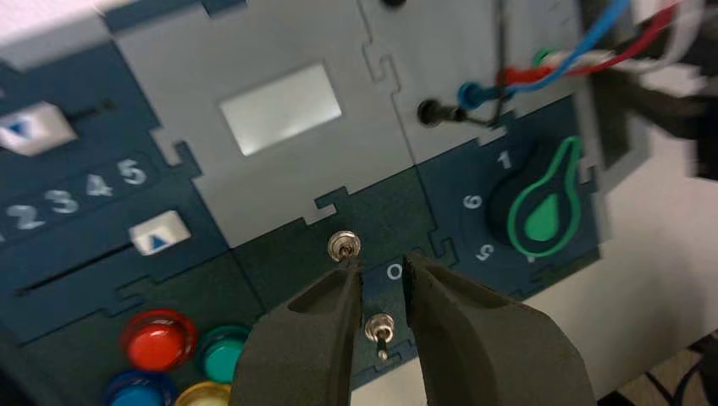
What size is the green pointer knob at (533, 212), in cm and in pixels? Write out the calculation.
True span ≈ 5.7 cm
Edge pixels: (533, 150), (533, 256)
Apparent span = 256 − 150 = 106 px
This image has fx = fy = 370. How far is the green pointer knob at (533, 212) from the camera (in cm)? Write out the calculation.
Depth = focal length × true span ÷ apparent span = 370 × 5.7 ÷ 106 = 19.9 cm
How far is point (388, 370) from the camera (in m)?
0.215
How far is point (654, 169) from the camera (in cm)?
33.2
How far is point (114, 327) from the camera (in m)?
0.170
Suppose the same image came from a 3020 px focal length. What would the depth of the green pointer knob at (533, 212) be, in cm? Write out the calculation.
Depth = focal length × true span ÷ apparent span = 3020 × 5.7 ÷ 106 = 162.4 cm
